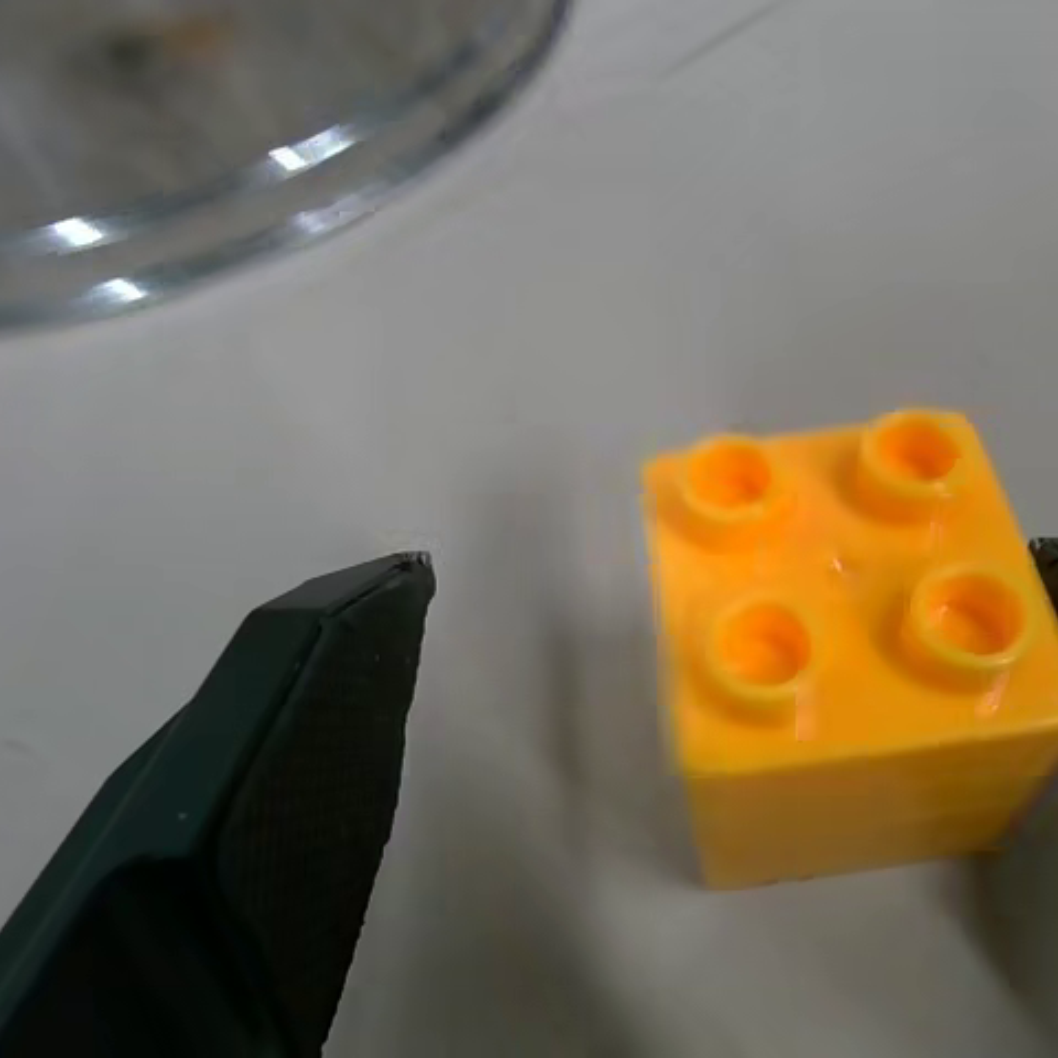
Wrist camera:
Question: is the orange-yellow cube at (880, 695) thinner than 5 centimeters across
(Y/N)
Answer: Y

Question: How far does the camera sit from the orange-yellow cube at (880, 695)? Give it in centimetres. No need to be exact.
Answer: 7 centimeters

